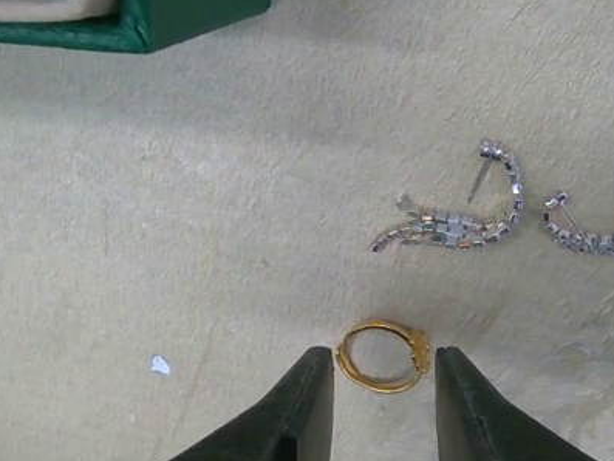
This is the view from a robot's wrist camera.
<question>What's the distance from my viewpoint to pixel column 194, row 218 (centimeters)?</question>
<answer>16.4cm.</answer>
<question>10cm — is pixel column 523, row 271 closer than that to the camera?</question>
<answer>No.</answer>
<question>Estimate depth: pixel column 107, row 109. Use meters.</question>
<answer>0.157m.</answer>
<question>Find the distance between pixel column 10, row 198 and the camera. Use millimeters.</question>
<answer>172mm.</answer>
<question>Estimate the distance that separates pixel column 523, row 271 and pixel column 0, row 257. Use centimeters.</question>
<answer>13.0cm.</answer>
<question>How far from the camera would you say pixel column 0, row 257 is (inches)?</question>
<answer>7.1in.</answer>
